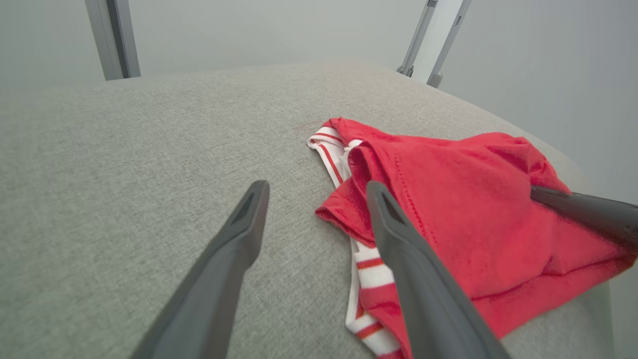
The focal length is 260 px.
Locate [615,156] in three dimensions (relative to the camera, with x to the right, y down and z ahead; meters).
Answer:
(0.885, -0.069, 0.706)

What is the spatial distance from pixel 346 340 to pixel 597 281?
0.176 m

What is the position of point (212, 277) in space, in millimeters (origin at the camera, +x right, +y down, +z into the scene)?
(-27, 25, 67)

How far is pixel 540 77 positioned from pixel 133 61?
3.905ft

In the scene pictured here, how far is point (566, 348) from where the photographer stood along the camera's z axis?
0.138 metres

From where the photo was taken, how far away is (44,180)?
0.143 m

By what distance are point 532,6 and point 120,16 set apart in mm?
1188

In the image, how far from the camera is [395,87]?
392 millimetres

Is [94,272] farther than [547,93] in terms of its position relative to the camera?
No

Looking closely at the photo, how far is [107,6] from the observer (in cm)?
43.9

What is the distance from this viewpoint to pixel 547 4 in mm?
775

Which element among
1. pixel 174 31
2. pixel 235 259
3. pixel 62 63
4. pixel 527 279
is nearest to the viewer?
pixel 235 259

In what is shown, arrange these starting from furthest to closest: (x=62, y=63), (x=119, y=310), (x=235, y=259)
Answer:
(x=62, y=63)
(x=119, y=310)
(x=235, y=259)

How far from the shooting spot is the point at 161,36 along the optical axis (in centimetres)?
51.7

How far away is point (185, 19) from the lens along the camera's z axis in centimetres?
52.8

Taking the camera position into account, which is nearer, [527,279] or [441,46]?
[527,279]

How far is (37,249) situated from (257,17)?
26.20 inches

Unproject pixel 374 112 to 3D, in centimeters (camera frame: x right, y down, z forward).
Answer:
(6.4, -7.7, 29.6)

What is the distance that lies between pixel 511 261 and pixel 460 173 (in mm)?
61

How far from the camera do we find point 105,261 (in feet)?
0.384

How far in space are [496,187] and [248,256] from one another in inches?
6.77

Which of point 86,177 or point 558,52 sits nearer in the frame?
point 86,177

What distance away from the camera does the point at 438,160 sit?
0.170 m
